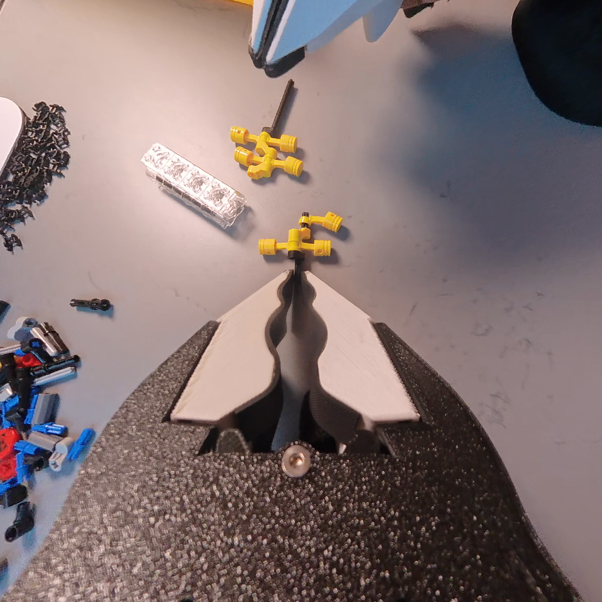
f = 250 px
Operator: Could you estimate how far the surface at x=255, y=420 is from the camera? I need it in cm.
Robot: approx. 6.8 cm
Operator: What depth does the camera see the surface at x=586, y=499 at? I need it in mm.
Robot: approx. 123 mm
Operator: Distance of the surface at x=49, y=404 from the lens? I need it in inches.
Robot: approx. 5.8 in
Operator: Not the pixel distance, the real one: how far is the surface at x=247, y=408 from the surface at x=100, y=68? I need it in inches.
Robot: approx. 11.4 in
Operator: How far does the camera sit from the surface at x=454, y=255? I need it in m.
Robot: approx. 0.152 m
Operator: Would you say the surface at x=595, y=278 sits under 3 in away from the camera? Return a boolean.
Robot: false
